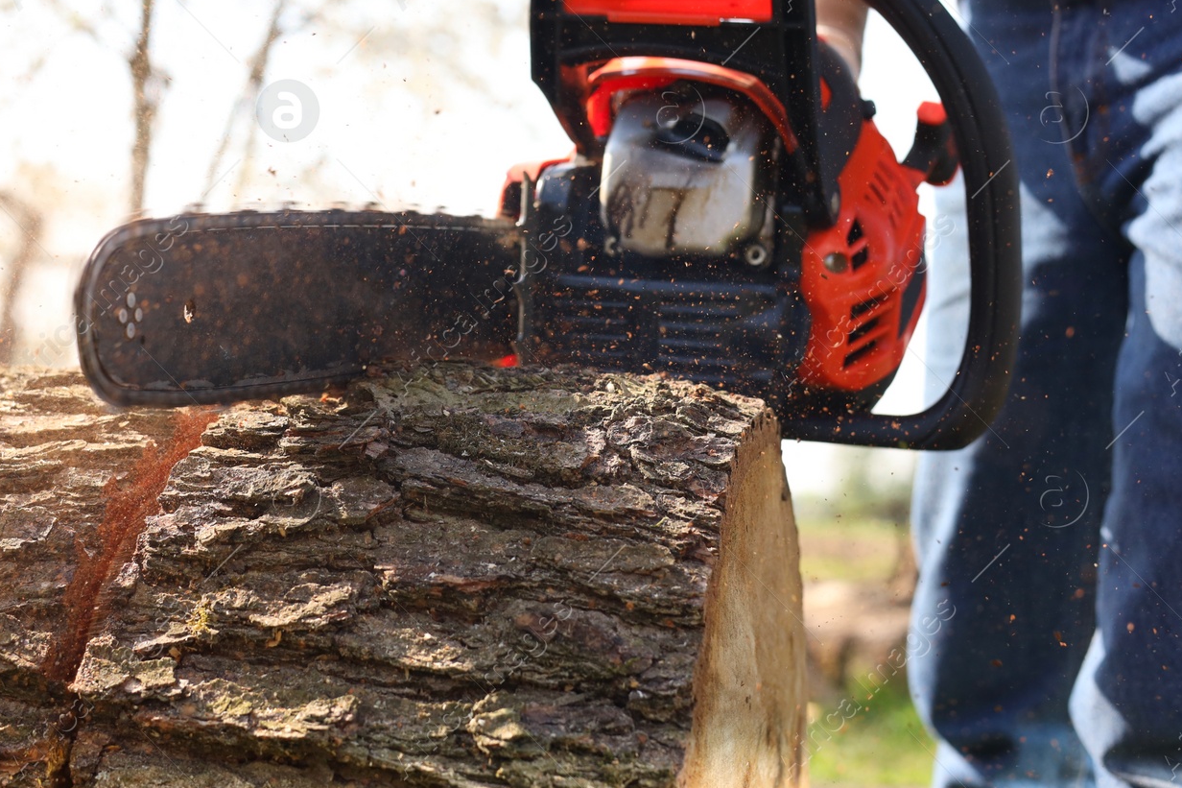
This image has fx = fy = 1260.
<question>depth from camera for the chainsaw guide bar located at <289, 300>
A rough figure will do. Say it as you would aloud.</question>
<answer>six hundred thirty-nine millimetres</answer>
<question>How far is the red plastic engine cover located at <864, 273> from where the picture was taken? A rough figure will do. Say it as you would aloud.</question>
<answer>six hundred ninety-three millimetres</answer>
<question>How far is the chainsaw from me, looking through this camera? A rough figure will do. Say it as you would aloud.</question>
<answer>six hundred fifty-six millimetres</answer>
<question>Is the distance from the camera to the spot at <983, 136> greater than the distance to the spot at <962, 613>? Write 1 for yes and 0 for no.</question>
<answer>0</answer>
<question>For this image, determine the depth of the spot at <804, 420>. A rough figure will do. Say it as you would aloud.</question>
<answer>seven hundred sixteen millimetres</answer>
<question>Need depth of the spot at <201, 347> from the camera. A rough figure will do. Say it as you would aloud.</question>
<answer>six hundred twenty-one millimetres</answer>
